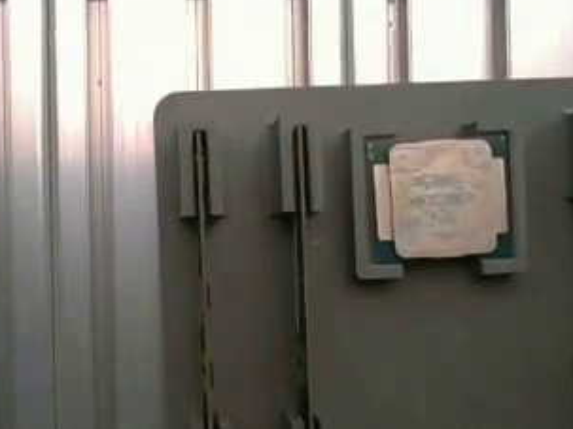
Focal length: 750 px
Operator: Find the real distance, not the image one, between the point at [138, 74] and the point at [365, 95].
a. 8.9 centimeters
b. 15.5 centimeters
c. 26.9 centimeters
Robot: a
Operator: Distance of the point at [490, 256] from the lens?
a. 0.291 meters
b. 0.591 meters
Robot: a
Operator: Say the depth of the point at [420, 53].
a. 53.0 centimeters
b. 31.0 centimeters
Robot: b
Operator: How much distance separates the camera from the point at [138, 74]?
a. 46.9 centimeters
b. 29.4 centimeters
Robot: b
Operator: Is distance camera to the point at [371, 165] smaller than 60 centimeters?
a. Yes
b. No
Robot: a
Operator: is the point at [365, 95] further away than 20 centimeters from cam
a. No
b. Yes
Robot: b
